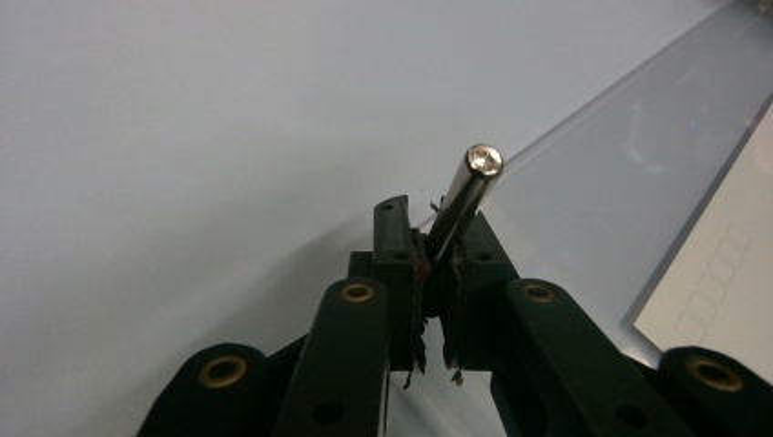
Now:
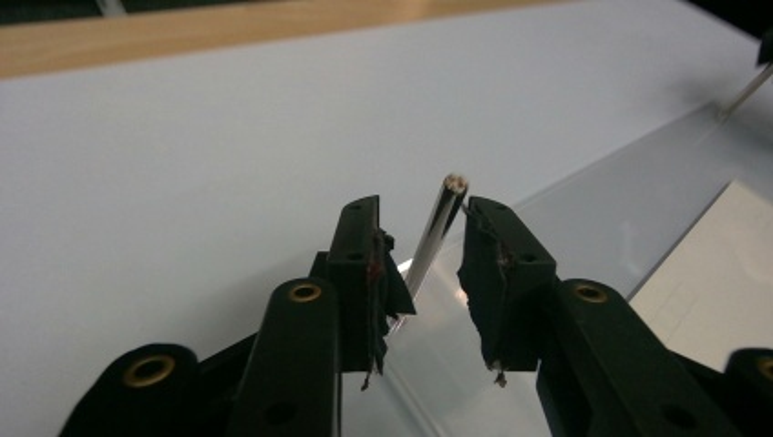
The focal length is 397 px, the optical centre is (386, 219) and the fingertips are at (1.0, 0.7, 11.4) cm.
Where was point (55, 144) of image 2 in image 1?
out of view
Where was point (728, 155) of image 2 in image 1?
[767, 60]
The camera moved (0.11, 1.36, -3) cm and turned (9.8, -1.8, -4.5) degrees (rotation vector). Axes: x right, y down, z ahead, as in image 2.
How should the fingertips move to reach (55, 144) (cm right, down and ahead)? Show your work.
In image 1: out of view, so can't triangulate
Estimated depth ≈ 16.1 cm
Right of the camera ≈ -13.6 cm
Down from the camera ≈ -3.1 cm
Offset = (right, down, depth) − fingertips = (-13.6, -3.1, 16.1) − (1.0, 0.7, 11.4) = (-14.6, -3.8, 4.7) cm
Is that point where the fingertips would close? no
